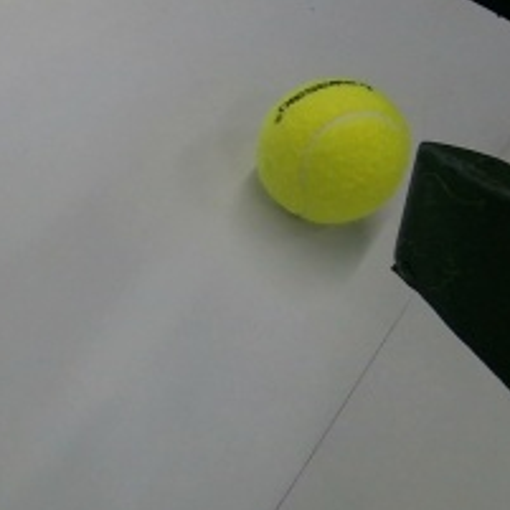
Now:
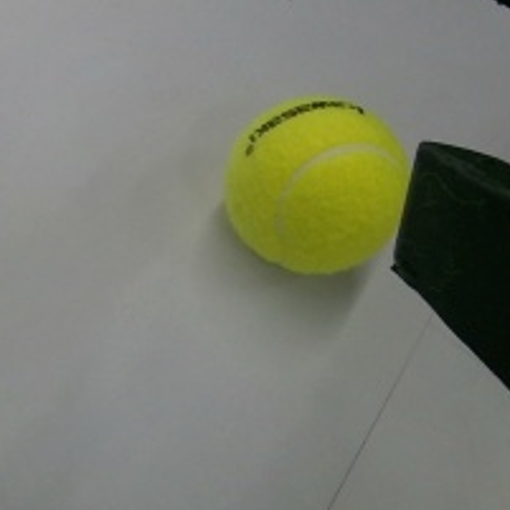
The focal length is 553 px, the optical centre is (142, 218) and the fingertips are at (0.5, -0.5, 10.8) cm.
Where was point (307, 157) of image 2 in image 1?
[325, 121]
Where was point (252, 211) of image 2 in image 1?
[280, 167]
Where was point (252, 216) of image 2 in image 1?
[280, 172]
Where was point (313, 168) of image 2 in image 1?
[330, 130]
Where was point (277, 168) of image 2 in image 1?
[301, 131]
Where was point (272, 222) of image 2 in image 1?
[297, 174]
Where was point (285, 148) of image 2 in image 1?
[308, 115]
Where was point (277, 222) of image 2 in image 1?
[301, 174]
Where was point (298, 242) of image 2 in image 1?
[317, 190]
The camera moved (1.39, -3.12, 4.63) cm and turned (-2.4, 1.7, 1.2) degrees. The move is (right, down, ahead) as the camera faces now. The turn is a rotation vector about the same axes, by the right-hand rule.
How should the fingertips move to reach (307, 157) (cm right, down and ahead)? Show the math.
Match in image 1: (325, 121)
Lens distortion: small
Corrected for the turn = (325, 121) rotated by (2.4, -1.7, -1.2) degrees = (306, 94)
Disparity in y = 94 - 157 = -63 px
Pixels from centre = 94 - 218 = -124 px
Depth = (focal length * move down - pixels from centre * move ahead) / disparity = (553 * (-3.12) - (-124) * 4.63) / (-63) = (-1725.36 - (-574.12)) / (-63) = -1151.24 / (-63) = 18.3 cm
Right of the camera = (x - centre x) * depth / focal length = (307 - 142) * 18.3 / 553 = 5.5 cm
Down from the camera = (y - centre y) * depth / focal length = (157 - 218) * 18.3 / 553 = -2.0 cm
Offset = (right, down, depth) - fingertips = (5.5, -2.0, 18.3) - (0.5, -0.5, 10.8) = (5.0, -1.5, 7.5) cm
Would closing now pinch that exact spot? no
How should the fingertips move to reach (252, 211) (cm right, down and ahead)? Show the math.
Match in image 1: (280, 167)
Lens distortion: small
Corrected for the turn = (280, 167) rotated by (2.4, -1.7, -1.2) degrees = (262, 141)
Disparity in y = 141 - 211 = -70 px
Pixels from centre = 141 - 218 = -77 px
Depth = (focal length * move down - pixels from centre * move ahead) / disparity = (553 * (-3.12) - (-77) * 4.63) / (-70) = (-1725.36 - (-356.51)) / (-70) = -1368.85 / (-70) = 19.6 cm
Right of the camera = (x - centre x) * depth / focal length = (252 - 142) * 19.6 / 553 = 3.9 cm
Down from the camera = (y - centre y) * depth / focal length = (211 - 218) * 19.6 / 553 = -0.2 cm
Offset = (right, down, depth) - fingertips = (3.9, -0.2, 19.6) - (0.5, -0.5, 10.8) = (3.4, 0.3, 8.8) cm
Would closing now pinch that exact spot? no
